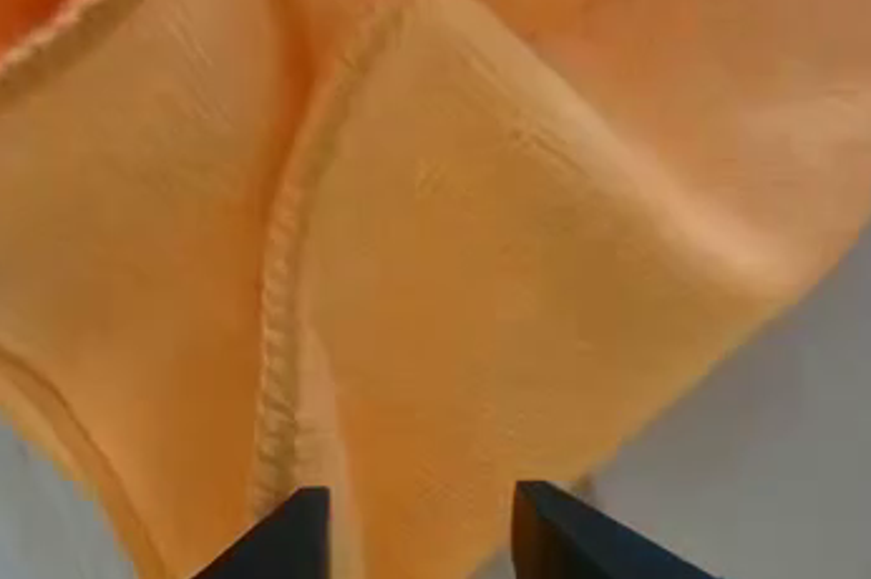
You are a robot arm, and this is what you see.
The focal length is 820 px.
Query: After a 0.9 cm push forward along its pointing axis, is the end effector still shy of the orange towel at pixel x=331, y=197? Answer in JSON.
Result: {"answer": true}
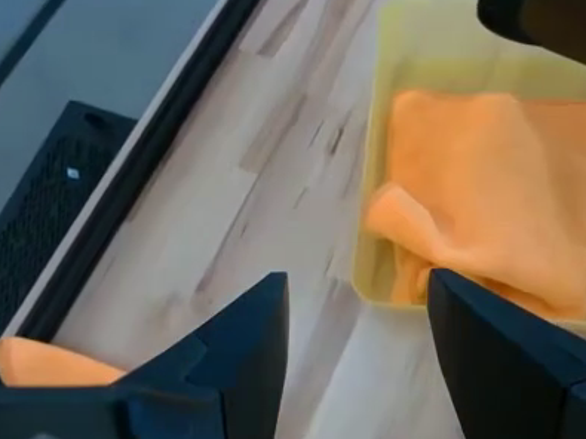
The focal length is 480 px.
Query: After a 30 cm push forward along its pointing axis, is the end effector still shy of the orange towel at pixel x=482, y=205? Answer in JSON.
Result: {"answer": false}
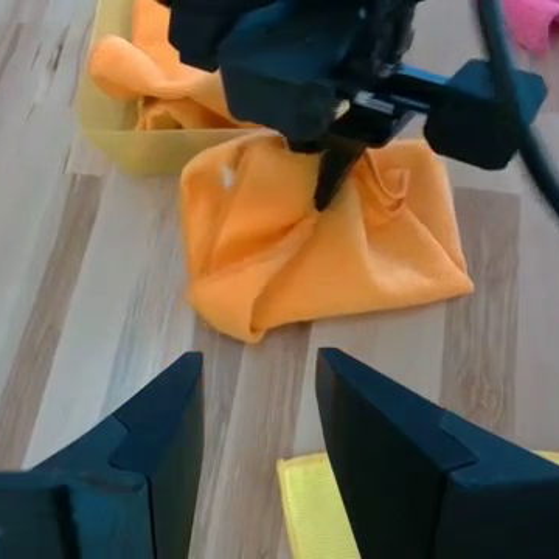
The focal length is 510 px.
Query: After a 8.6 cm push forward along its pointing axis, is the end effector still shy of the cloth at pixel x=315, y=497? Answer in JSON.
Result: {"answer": true}
